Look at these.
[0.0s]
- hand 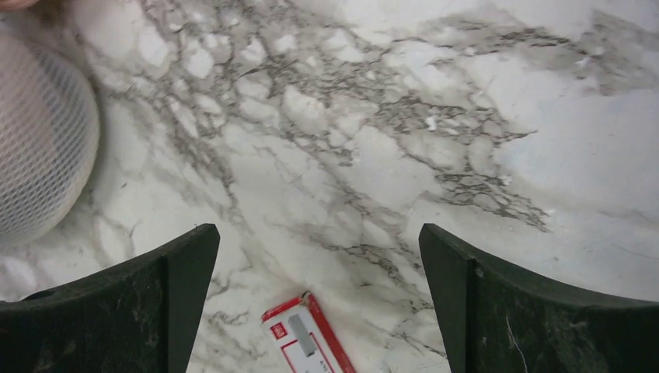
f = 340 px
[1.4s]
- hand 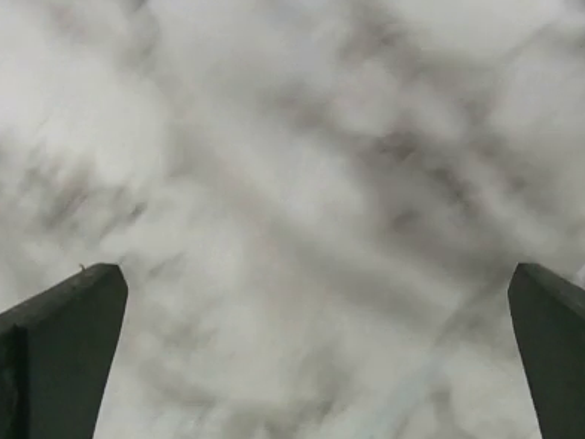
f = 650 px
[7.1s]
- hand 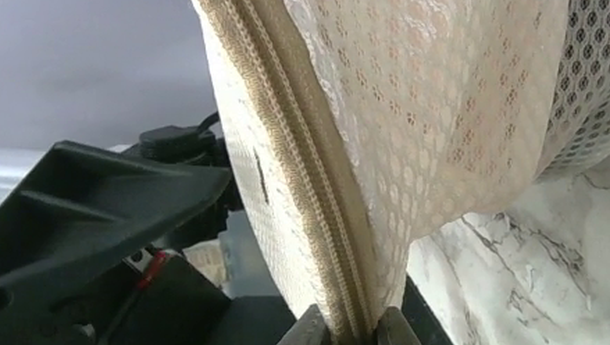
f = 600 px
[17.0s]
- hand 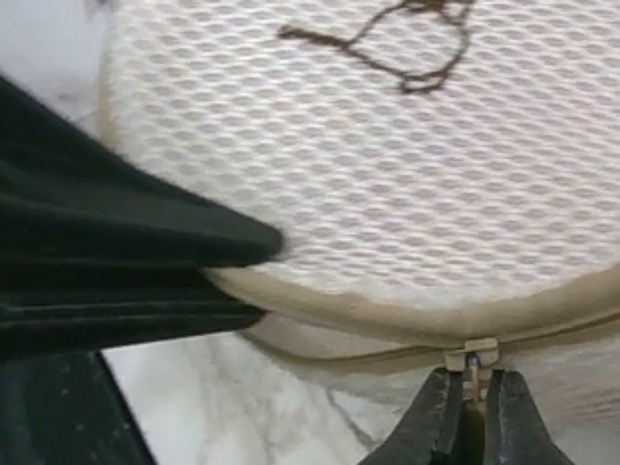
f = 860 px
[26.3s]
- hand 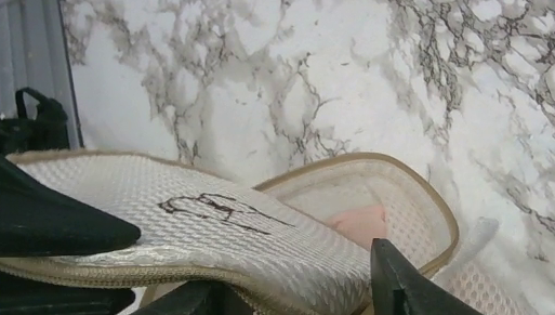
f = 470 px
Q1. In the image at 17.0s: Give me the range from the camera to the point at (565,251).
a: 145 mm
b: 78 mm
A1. a

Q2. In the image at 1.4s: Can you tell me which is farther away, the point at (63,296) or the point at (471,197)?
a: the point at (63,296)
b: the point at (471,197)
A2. b

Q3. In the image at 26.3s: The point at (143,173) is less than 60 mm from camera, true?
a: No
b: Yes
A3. a

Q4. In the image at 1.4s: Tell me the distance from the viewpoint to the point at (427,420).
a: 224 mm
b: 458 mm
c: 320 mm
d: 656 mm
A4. a

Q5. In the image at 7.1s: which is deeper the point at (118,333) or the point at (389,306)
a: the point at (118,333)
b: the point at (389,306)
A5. a

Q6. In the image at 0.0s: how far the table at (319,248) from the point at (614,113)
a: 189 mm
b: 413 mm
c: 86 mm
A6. a

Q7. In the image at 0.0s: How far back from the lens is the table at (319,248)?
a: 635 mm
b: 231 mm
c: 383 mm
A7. b

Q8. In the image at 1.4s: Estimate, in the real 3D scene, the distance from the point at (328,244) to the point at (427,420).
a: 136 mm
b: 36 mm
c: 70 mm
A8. c

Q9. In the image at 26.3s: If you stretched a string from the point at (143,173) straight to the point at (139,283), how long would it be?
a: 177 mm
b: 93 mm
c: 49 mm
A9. c

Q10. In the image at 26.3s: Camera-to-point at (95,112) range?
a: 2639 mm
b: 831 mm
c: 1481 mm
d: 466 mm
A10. d

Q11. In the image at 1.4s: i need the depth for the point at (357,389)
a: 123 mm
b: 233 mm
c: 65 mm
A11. b

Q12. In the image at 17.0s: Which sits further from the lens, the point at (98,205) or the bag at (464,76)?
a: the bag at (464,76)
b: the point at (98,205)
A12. a

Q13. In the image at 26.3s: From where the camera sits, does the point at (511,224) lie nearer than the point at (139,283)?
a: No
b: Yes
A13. a

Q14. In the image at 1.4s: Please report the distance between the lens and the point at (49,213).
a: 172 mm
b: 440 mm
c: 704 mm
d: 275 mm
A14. d

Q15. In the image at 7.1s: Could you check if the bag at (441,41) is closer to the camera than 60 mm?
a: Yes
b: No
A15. b

